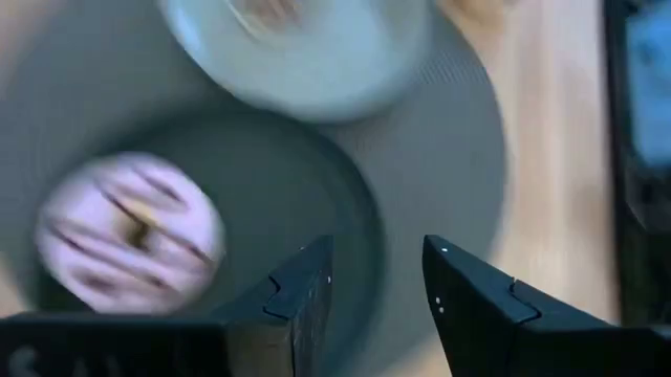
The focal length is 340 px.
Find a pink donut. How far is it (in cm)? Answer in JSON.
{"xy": [131, 236], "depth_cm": 18.2}
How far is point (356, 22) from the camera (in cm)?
28.8
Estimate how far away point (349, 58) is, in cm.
27.7
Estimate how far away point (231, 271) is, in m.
0.217
